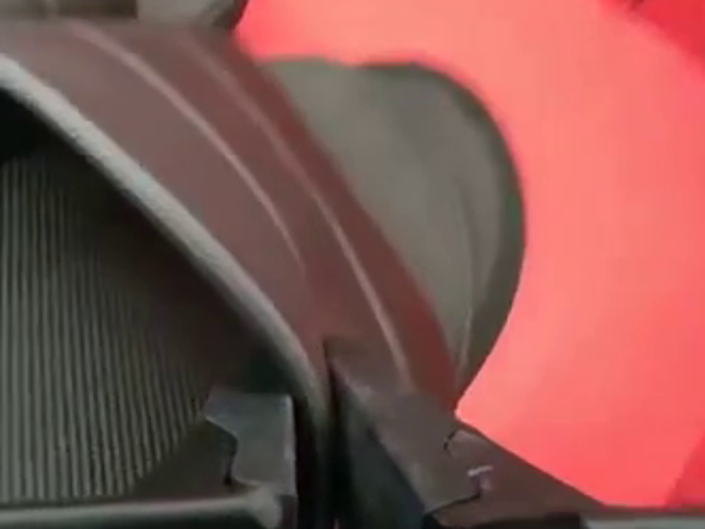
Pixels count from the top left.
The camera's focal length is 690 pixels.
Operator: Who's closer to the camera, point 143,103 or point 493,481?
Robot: Point 493,481
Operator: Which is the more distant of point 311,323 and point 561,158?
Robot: Point 561,158
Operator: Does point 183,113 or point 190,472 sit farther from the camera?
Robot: Point 183,113
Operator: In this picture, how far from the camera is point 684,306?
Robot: 23.4 centimetres
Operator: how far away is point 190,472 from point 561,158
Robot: 20.1 centimetres
